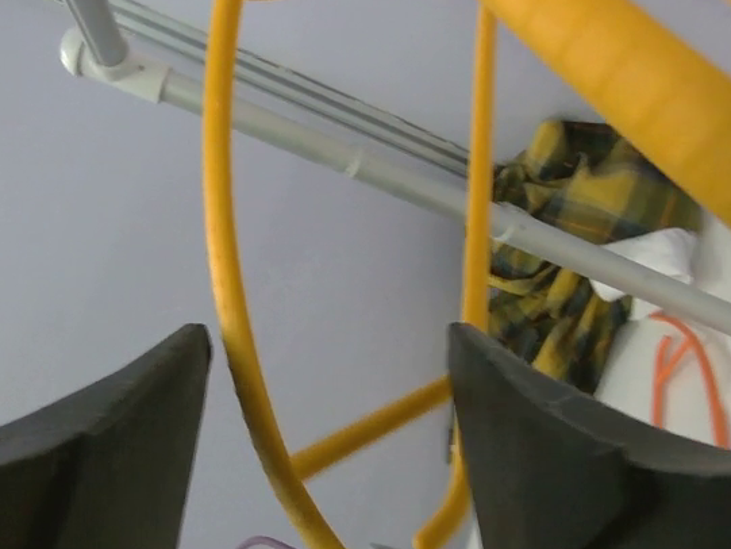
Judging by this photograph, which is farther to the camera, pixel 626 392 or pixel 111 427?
pixel 626 392

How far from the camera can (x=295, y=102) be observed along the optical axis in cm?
78.3

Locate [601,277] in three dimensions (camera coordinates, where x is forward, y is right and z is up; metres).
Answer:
(0.426, 0.168, -0.002)

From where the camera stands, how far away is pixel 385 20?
0.60 metres

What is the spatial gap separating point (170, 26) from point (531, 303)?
0.57 meters

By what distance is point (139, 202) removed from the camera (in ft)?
2.42

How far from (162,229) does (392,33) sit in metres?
0.38

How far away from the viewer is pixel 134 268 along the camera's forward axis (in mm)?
734

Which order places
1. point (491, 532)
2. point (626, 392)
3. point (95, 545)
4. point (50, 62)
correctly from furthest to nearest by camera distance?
point (50, 62) > point (626, 392) > point (491, 532) > point (95, 545)

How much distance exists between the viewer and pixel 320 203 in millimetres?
803

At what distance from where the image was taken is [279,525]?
2.537ft

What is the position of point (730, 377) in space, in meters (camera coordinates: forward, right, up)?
(0.501, 0.302, -0.086)

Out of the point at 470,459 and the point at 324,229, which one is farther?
the point at 324,229

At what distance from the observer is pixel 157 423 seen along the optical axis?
104 mm

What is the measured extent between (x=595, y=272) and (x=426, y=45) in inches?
12.93

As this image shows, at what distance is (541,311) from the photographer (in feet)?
2.27

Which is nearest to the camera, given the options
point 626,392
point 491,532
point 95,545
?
point 95,545

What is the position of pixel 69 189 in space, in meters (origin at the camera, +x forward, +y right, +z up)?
(0.716, -0.376, 0.107)

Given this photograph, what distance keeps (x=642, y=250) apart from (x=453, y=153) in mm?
328

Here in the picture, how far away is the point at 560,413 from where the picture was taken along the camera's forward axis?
0.09 metres

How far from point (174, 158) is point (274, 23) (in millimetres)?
216

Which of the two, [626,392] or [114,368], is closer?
[626,392]

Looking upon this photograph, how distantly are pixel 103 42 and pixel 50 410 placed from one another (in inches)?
11.08
